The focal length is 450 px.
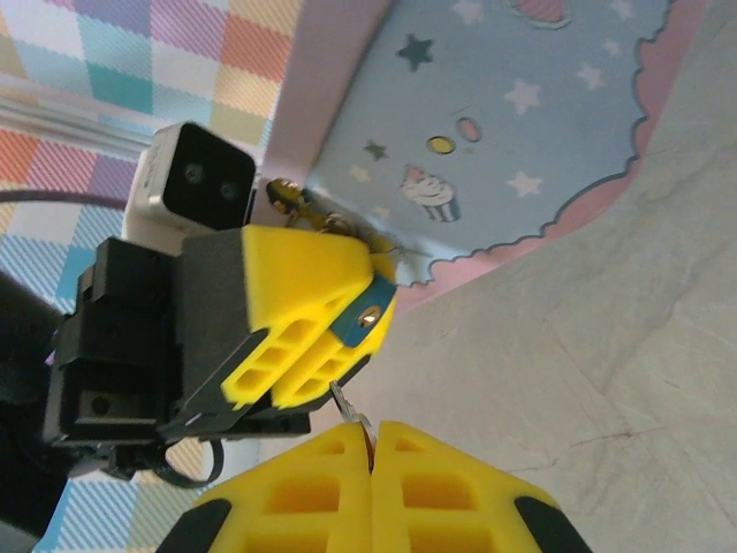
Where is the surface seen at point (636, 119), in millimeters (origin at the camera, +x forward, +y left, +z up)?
(80, -49, 28)

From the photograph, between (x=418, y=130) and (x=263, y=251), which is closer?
(x=418, y=130)

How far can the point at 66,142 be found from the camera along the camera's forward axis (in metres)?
0.77

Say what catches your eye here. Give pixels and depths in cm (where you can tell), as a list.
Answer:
- padlock [370, 315]: 14.3 cm
- key [347, 406]

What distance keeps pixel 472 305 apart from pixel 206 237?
154 millimetres

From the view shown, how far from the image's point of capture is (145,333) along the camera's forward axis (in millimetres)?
157

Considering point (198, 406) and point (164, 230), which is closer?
point (198, 406)

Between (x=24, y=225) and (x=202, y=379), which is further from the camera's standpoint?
(x=24, y=225)

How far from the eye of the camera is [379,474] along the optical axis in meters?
0.07

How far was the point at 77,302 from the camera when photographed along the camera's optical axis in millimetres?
155

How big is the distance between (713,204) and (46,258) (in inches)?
32.97

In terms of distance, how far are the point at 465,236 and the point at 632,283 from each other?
0.274 feet

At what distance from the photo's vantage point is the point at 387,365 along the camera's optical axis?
335mm

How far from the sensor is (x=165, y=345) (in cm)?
16.0

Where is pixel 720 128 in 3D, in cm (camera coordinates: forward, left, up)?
(14.5, -11.5, 4.8)

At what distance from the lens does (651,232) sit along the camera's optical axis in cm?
16.0

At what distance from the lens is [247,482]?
2.72 inches

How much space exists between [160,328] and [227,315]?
4.5cm
